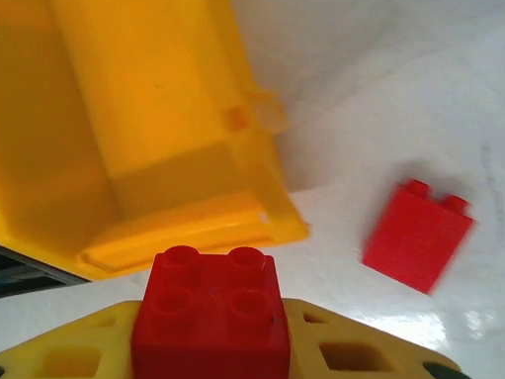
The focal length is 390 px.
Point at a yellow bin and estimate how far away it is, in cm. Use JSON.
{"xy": [113, 117], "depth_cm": 22.2}
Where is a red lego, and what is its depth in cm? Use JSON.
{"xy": [211, 339], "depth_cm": 7.3}
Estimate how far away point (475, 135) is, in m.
0.164
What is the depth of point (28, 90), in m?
0.189
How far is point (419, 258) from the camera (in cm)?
16.6
